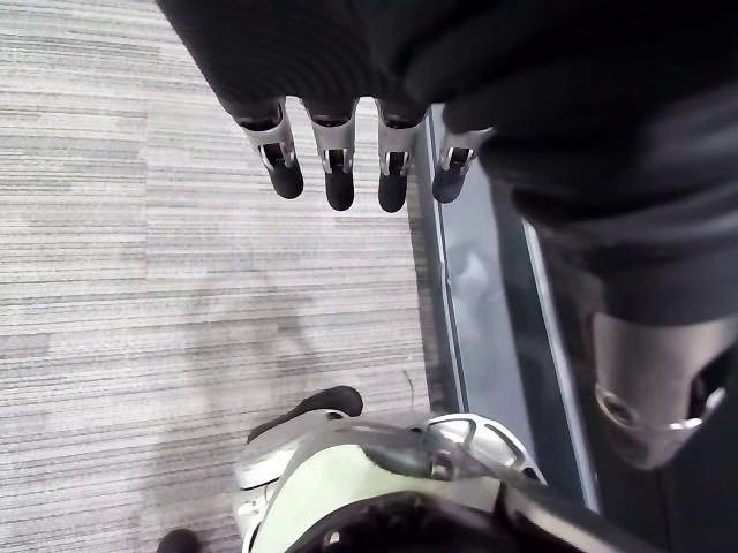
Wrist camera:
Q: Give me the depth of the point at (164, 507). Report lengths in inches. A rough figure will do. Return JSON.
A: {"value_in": 19}
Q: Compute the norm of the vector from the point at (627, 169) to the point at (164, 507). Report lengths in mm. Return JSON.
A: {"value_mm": 628}
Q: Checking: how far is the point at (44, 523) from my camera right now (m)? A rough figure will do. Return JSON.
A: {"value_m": 0.44}
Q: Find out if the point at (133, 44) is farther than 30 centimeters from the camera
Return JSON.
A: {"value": true}
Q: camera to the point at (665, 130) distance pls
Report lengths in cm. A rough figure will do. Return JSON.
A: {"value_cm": 5}
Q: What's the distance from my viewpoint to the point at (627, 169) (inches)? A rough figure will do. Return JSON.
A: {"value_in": 2}
